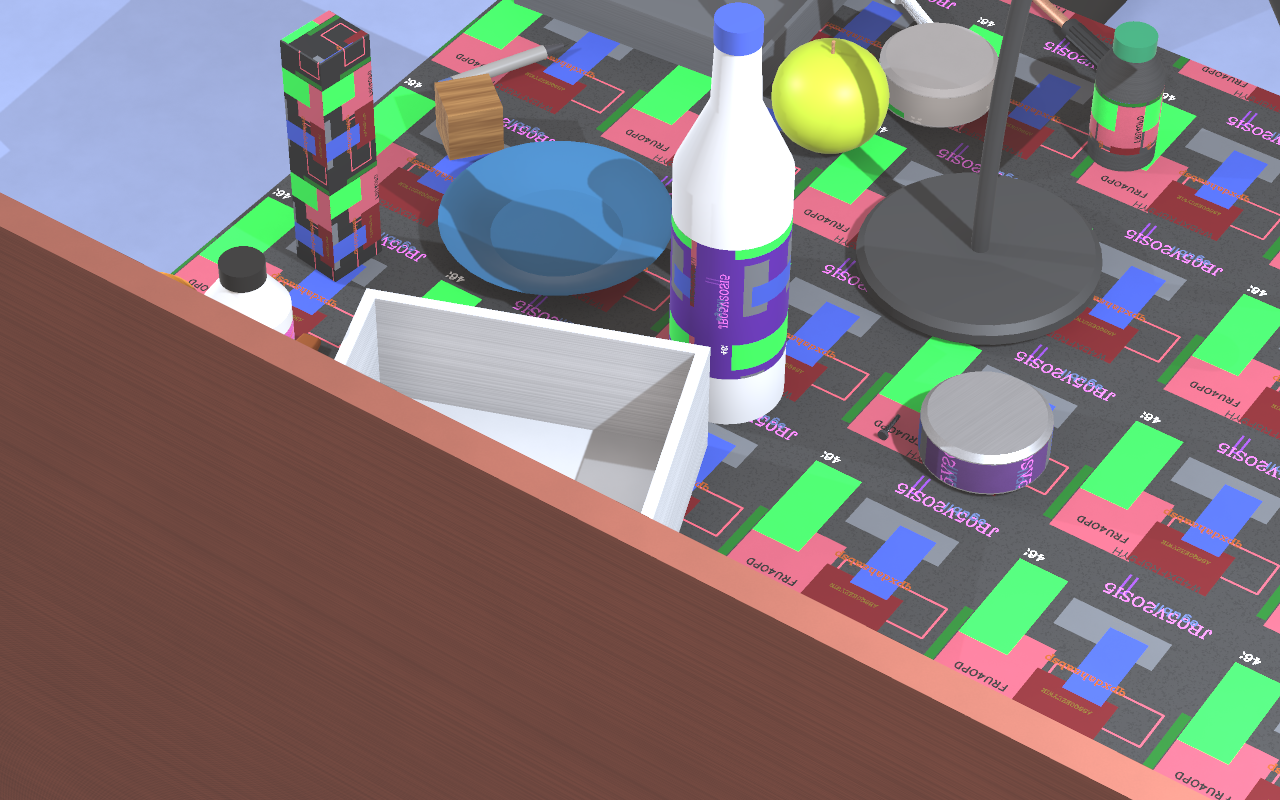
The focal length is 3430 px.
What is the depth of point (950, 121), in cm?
243.9
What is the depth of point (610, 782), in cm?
172.9
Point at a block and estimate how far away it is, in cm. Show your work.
Position in the image: (469, 116)
Edge pixels: (462, 78), (476, 155)
Apparent span = √((476 - 462)² + (155 - 78)²) = 78 px
True span ≈ 5.5 cm
Distance from the camera = focal length · true span / apparent span = 3430 · 5.5 / 78 = 241.9 cm
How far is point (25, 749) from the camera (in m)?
2.091
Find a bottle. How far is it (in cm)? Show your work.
Position in the image: (734, 229)
Edge pixels: (672, 212), (792, 214)
Apparent span = √((792 - 672)² + (214 - 212)²) = 120 px
True span ≈ 7.4 cm
Distance from the camera = focal length · true span / apparent span = 3430 · 7.4 / 120 = 211.5 cm
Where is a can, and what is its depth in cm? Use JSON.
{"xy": [939, 74], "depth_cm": 243.5}
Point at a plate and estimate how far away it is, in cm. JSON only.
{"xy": [556, 218], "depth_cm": 236.7}
